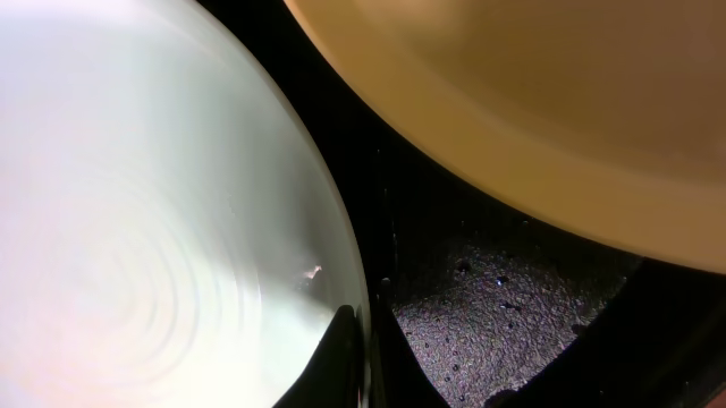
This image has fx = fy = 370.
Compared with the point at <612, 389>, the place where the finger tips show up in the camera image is higher.
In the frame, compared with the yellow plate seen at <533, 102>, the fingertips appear lower.
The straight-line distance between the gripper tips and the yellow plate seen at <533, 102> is 7 cm.
